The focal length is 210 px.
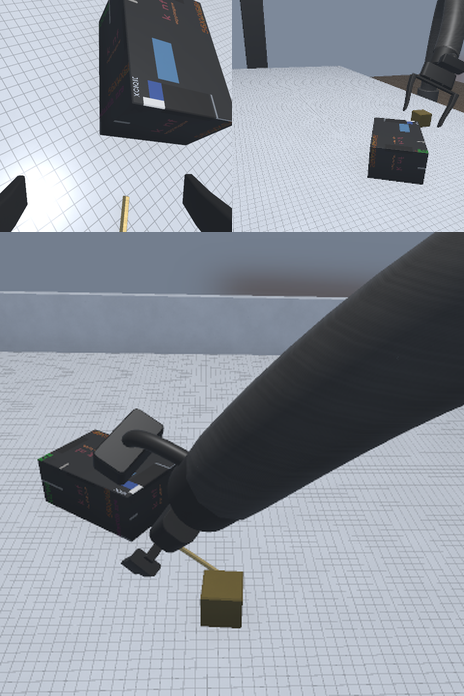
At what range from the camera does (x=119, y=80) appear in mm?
170

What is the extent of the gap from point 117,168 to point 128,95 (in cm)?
7.3

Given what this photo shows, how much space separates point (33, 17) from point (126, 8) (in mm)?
104

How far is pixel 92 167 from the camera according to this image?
0.180m

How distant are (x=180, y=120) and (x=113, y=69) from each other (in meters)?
0.072

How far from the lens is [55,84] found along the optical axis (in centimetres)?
19.8

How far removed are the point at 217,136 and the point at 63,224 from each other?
0.654ft

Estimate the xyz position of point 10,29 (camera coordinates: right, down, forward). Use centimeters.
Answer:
(-10.4, -8.6, 20.3)

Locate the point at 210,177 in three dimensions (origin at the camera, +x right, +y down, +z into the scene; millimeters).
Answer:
(98, 64, 229)

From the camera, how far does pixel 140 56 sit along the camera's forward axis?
0.542 ft

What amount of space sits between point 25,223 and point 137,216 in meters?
0.089

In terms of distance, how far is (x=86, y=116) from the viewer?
7.80 inches

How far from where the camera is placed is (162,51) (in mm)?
179

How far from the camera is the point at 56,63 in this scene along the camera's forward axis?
0.209m

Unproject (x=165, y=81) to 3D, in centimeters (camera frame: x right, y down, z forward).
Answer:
(3.7, -2.6, 16.4)

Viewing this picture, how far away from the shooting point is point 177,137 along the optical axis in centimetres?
20.9

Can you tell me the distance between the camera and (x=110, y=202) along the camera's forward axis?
6.85 inches

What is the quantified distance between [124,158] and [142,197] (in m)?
0.037
